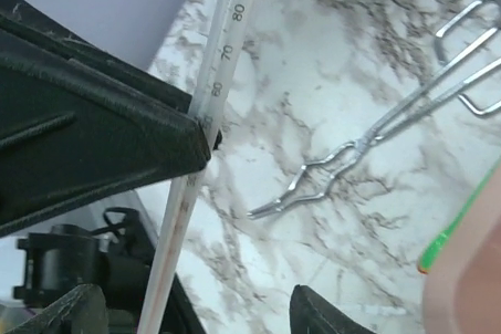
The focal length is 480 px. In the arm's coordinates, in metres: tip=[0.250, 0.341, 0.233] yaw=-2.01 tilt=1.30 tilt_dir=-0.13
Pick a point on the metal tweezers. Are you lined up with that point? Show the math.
Metal tweezers: pixel (384, 129)
Where the gripper would land if it went straight down: (472, 332)
Error right in the image ~ -0.037 m
Error up in the image ~ 0.150 m
Image right, in the arm's axes = (cos(yaw), sin(yaw)) = (cos(-2.01), sin(-2.01)) = (-0.425, -0.905)
Image up, in the arm's axes = (-sin(yaw), cos(yaw)) = (0.905, -0.425)
Move = error right * image right + error up * image up = -0.037 * (-0.425, -0.905) + 0.150 * (0.905, -0.425) = (0.151, -0.030) m
New position = tip + move = (0.250, 0.341) + (0.151, -0.030) = (0.401, 0.311) m
Distance to move = sqrt(0.151**2 + (-0.030)**2) = 0.154 m
Lined up (within 0.02 m)? 0.154 >= 0.02, so no
